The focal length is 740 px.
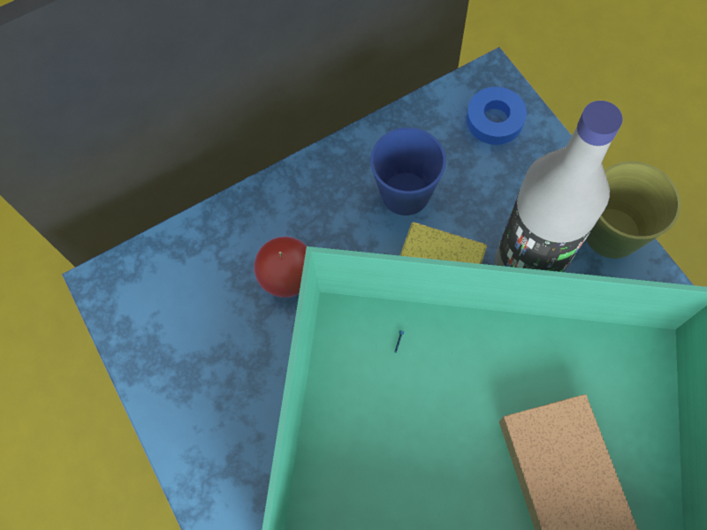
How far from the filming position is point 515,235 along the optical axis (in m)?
0.73

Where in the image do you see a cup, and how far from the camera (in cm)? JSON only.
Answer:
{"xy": [407, 169], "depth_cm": 87.8}

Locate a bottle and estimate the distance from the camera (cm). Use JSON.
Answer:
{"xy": [561, 196], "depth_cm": 63.5}

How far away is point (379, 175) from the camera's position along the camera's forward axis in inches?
33.31

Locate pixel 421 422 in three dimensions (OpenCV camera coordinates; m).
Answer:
(0.071, 0.165, 0.777)

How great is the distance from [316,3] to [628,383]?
1.758 ft

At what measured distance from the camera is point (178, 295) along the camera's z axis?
841 mm

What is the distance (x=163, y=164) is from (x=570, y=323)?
1.726 feet

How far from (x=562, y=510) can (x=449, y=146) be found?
0.43 m

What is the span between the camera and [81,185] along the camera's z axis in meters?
0.88

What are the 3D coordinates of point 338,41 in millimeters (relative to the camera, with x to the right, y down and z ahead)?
(-18, -274, 912)

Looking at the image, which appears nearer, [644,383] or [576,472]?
[576,472]

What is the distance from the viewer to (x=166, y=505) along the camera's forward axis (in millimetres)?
1508

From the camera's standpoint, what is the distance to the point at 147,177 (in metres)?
0.94

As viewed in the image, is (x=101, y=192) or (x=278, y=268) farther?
(x=101, y=192)

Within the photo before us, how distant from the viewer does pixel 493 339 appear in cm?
80.7

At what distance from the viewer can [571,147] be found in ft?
1.96

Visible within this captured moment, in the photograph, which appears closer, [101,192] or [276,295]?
[276,295]

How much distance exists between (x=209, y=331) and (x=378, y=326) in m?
0.19
